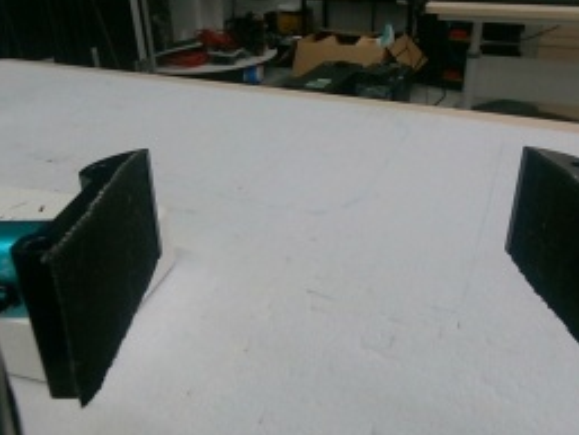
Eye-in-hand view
Prompt: Estimate how far the surface at (476, 129) lies from the surface at (294, 10) in the physical scene.
Response: 308.3 cm

Prompt: Depth reading at the surface at (339, 373)?
Response: 18.4 cm

Prompt: From the camera's point of view, which is nearer: the surface at (476, 129) or the surface at (219, 194)?
Response: the surface at (219, 194)

Prompt: How much distance separates the camera from the surface at (404, 3)?
Response: 286.3 cm

Prompt: What's the camera's distance to the surface at (260, 59)?
Response: 294.8 cm

Prompt: Can you measure the surface at (260, 59) to the surface at (339, 373)?
Response: 295.2 cm

Prompt: What's the range from the camera to the surface at (341, 240)?
Response: 26.0 cm

Prompt: Estimate how far from the lens the surface at (294, 10) is.
Response: 318.5 cm

